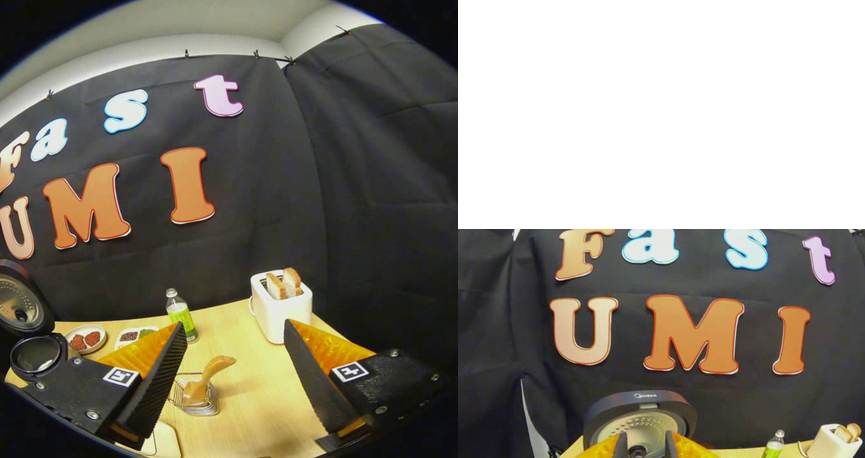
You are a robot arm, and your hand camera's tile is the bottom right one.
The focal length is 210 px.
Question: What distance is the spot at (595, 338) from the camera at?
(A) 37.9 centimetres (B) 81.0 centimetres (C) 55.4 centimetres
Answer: B

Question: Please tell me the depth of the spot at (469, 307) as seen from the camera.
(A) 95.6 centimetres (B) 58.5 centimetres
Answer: B

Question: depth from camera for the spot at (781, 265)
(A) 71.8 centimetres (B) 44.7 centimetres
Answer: A

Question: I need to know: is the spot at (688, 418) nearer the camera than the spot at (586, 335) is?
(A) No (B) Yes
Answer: B

